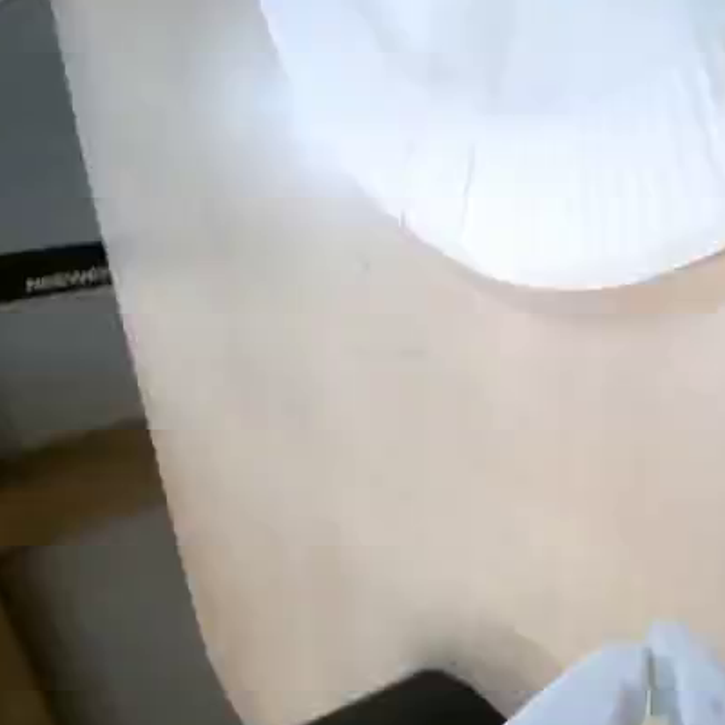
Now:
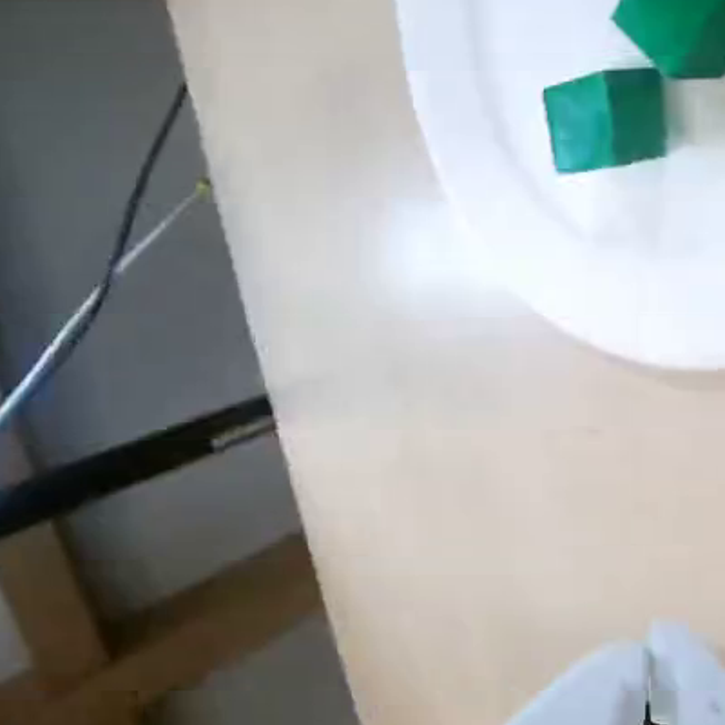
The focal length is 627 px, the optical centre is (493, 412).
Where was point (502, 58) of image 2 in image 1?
out of view
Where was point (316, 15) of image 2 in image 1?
out of view
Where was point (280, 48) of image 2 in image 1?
out of view
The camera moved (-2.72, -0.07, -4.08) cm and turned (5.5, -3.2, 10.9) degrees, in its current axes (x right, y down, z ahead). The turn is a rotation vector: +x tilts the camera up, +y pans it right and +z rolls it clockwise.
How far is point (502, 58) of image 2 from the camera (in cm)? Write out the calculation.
Same point in image 1: out of view, so can't triangulate
Estimated depth ≈ 15.3 cm
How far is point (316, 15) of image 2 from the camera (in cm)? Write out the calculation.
Same point in image 1: out of view, so can't triangulate
Estimated depth ≈ 18.9 cm
